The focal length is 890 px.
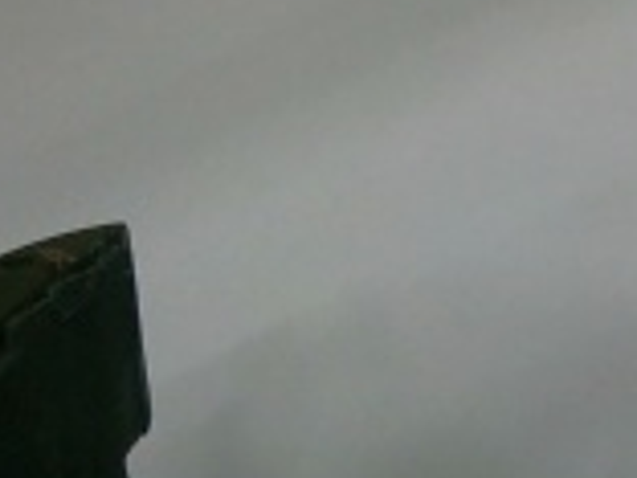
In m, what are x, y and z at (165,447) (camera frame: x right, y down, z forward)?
(-0.023, 0.033, 0.147)

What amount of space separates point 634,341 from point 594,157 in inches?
1.62

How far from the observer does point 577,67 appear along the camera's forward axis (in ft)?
0.596

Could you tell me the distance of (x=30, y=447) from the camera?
0.077 m

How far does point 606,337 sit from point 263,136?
79 millimetres

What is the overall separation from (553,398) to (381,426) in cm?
2.8

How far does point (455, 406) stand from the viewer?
14.2 cm

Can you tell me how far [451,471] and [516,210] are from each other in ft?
0.170

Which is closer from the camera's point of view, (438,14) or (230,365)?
(230,365)

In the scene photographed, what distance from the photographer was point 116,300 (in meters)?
0.089

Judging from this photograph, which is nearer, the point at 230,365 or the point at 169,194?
the point at 230,365

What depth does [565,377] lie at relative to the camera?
5.56 inches

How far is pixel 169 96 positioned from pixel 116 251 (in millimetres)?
110

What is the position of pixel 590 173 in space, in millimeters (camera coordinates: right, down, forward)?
(52, -13, 165)

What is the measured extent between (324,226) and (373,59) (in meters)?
0.045

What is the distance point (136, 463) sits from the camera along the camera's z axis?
0.146 metres

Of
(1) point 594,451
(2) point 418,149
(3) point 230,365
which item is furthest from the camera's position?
(2) point 418,149

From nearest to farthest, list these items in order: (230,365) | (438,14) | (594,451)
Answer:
(594,451)
(230,365)
(438,14)

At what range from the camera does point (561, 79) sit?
0.180m

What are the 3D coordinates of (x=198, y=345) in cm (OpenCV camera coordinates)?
(-1.9, 1.8, 15.7)

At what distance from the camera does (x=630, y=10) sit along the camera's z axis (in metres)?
0.189

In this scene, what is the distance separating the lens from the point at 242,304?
16.1 centimetres
